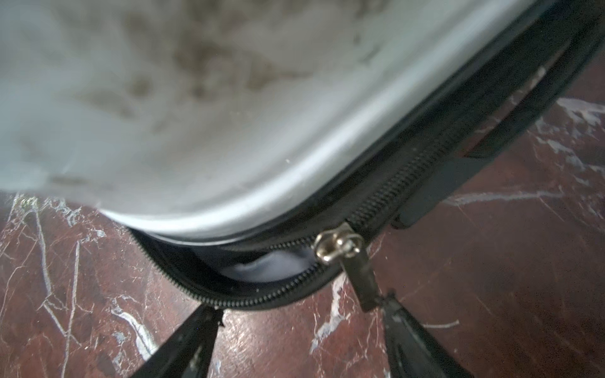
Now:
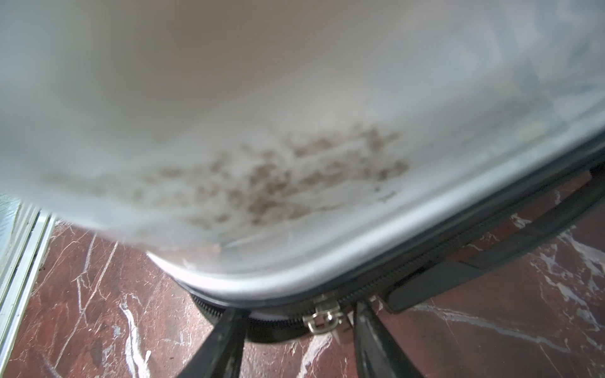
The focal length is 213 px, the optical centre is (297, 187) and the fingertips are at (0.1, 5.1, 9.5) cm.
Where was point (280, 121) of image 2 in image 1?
out of view
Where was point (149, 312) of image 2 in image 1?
[150, 305]
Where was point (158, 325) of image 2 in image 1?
[168, 314]
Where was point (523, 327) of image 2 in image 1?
[525, 187]
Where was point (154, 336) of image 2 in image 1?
[167, 326]
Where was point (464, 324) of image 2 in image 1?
[474, 203]
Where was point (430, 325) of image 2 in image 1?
[444, 215]
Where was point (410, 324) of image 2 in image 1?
[426, 221]
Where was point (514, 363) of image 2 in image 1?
[521, 220]
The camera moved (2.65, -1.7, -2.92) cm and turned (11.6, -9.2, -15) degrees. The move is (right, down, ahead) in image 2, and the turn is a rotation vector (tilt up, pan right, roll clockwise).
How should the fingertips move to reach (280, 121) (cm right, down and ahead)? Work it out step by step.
Match in image 1: out of view, so can't triangulate
Depth ≈ 11.6 cm
Right of the camera ≈ -0.9 cm
Down from the camera ≈ -3.3 cm
Offset = (right, down, depth) − fingertips = (-0.9, -3.3, 11.6) − (0.1, 5.1, 9.5) = (-1.0, -8.4, 2.1) cm
Is that point where the fingertips would close? no
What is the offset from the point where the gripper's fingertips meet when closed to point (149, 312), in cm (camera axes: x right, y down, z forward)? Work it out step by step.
Match in image 1: (150, 305)
Lens distortion: small
Corrected for the turn = (150, 305) rotated by (-11.6, 9.2, 15) degrees = (152, 311)
Shift in x = 152 − 149 = 3 px, too small to triangulate
Depth ≈ 24.6 cm
Right of the camera ≈ -17.2 cm
Down from the camera ≈ 13.5 cm
Offset = (right, down, depth) − fingertips = (-17.2, 13.5, 24.6) − (0.1, 5.1, 9.5) = (-17.3, 8.4, 15.1) cm
Is that point where the fingertips would close? no
